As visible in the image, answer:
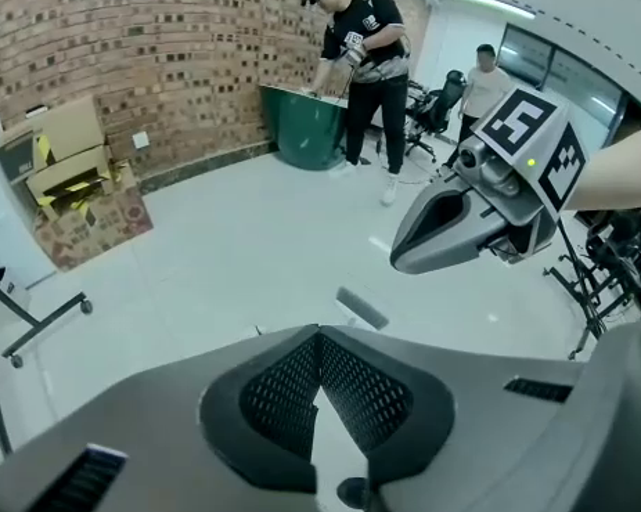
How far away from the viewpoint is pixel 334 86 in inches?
67.95

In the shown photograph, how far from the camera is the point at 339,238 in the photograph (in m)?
1.170

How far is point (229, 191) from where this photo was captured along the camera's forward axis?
126.3 cm

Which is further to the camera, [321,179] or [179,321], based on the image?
[321,179]

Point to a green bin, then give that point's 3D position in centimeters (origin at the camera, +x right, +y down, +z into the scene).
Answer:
(306, 129), at (-9.2, -84.0, 121.8)

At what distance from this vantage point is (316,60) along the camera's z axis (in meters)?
1.350

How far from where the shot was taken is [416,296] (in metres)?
0.993

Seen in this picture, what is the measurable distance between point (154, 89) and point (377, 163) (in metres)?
1.949

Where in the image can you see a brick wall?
(132, 20)

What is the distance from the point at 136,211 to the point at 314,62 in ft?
6.013

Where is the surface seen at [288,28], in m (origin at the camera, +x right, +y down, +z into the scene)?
(-0.238, -1.671, 0.975)

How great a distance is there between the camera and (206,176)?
1.332 meters

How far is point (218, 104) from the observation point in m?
1.079

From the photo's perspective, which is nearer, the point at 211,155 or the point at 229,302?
the point at 229,302

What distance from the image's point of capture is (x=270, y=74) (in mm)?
1181

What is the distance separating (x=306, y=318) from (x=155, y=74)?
1.496m

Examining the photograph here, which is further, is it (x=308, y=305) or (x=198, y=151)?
(x=198, y=151)

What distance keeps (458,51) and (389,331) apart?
14.226ft

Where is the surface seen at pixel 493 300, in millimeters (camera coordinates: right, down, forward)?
(1014, 305, 1043)
